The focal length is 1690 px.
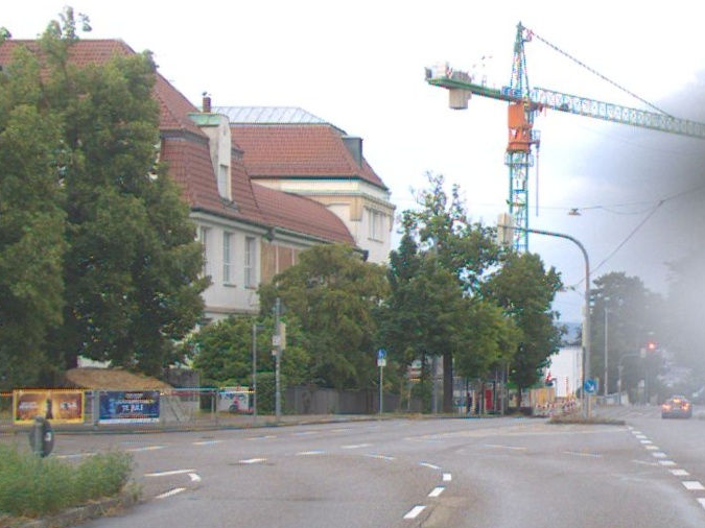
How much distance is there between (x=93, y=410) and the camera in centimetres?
4788

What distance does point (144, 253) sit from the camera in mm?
61142

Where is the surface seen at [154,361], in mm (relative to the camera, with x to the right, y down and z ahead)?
(-7008, 3387, 62418)

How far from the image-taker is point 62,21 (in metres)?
59.9

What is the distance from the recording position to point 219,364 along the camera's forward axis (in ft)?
227

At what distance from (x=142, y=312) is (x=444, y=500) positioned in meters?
43.2

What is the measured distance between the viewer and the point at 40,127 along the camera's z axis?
5470 cm

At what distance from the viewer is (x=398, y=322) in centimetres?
7874

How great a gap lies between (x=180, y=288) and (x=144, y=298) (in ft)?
7.98

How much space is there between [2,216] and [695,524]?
131ft

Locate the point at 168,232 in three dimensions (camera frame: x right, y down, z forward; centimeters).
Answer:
(-676, -110, 6534)

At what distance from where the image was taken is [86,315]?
6342 centimetres

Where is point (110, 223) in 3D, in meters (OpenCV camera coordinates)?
(-8.06, -1.26, 59.20)

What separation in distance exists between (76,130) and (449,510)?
4533 centimetres

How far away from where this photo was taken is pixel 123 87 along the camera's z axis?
198ft

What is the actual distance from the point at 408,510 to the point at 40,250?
3462 cm

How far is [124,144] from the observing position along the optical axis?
6279cm

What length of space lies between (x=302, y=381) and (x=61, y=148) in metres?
14.5
